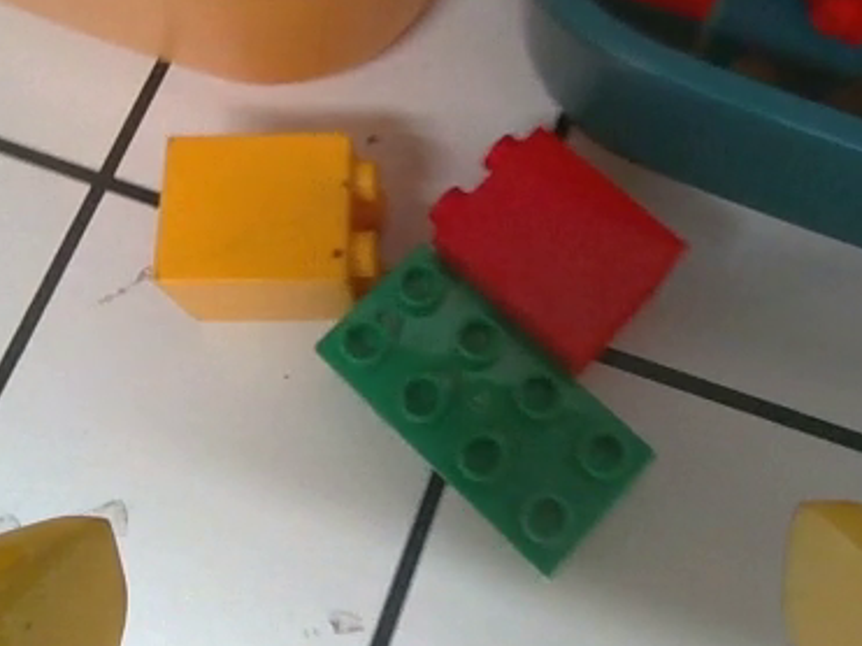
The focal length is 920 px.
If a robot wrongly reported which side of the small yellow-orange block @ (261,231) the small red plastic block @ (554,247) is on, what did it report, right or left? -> left
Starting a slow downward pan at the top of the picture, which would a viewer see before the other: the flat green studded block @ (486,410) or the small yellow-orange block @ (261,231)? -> the small yellow-orange block
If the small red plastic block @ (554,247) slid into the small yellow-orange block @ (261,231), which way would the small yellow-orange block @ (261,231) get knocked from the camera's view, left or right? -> left
